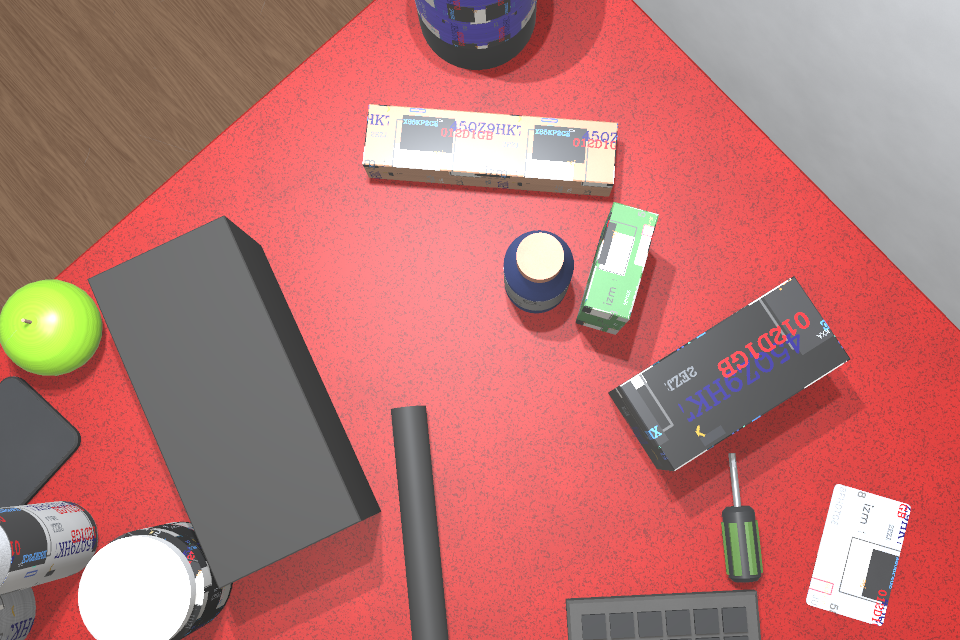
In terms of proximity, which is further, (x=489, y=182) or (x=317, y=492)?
(x=489, y=182)

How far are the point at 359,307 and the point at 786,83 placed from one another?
0.399 metres

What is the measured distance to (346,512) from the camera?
0.619m

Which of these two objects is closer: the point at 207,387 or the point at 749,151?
the point at 207,387

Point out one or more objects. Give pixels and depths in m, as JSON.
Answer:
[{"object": "jar", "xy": [150, 586], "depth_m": 0.621}, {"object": "bottle", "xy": [537, 271], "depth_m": 0.635}]

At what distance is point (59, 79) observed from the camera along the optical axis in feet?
5.710

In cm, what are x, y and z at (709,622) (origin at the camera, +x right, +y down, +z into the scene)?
(15.5, 20.4, 68.3)

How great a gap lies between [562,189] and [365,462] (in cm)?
24.1

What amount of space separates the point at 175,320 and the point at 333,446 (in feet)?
0.417

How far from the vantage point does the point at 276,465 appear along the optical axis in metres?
0.624

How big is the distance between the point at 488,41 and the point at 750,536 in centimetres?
38.4

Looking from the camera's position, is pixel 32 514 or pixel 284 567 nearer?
pixel 32 514

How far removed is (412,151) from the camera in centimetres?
71.0

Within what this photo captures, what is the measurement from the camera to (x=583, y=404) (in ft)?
2.365

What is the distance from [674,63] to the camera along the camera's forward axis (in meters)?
0.751

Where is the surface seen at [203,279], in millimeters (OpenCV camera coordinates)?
(-175, -26, 640)

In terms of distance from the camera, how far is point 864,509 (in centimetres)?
70.5

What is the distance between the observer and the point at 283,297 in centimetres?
73.0
